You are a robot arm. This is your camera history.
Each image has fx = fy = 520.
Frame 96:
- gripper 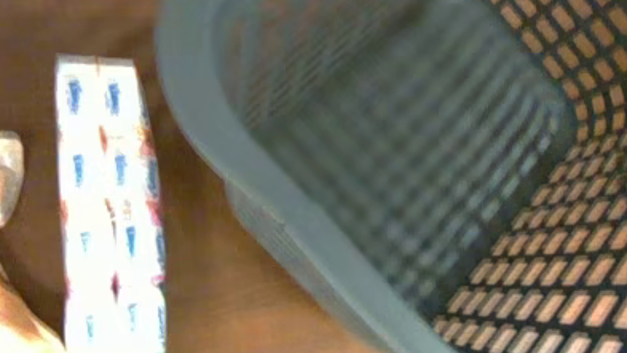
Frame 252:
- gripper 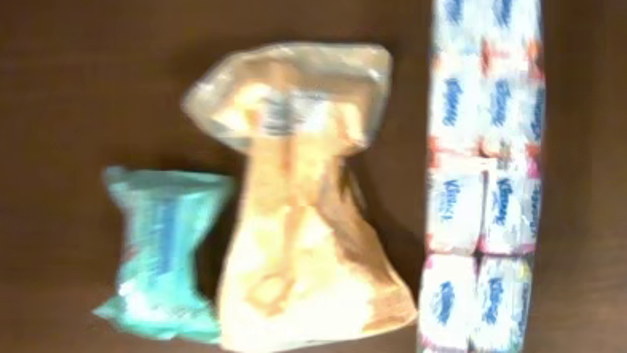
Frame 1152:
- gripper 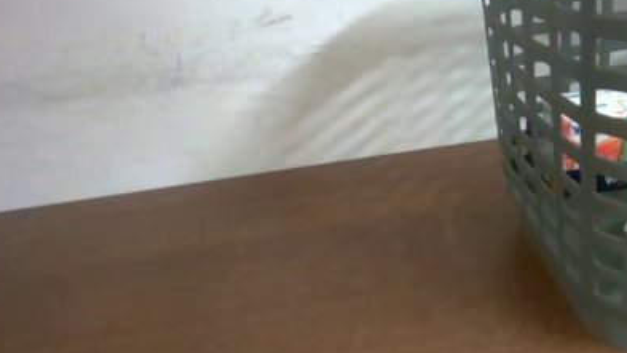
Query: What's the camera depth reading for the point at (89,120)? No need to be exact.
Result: 628 mm.
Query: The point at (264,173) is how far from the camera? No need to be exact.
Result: 633 mm.
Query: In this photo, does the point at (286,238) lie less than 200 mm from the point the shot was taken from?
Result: No.
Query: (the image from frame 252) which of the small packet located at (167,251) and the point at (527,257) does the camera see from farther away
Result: The small packet located at (167,251).
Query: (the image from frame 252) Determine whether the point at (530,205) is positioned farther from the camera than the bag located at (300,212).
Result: No.
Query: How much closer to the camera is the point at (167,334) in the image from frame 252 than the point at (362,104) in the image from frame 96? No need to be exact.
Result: 144 mm.
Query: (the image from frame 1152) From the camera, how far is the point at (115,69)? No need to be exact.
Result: 604 mm.
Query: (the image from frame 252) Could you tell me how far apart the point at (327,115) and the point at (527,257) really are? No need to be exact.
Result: 154 mm.
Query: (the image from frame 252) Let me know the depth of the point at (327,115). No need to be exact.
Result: 344 mm.
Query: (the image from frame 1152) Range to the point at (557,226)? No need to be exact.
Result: 318 mm.
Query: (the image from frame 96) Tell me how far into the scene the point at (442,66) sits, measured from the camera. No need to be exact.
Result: 540 mm.
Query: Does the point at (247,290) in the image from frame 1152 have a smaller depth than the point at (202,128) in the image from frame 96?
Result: No.
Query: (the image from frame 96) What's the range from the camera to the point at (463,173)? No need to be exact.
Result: 514 mm.
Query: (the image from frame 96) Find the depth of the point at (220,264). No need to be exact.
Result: 457 mm.
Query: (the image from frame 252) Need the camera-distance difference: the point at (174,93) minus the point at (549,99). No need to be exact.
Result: 81 mm.
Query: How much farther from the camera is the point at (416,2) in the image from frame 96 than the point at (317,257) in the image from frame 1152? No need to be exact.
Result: 95 mm.
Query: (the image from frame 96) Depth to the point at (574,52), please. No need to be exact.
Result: 535 mm.
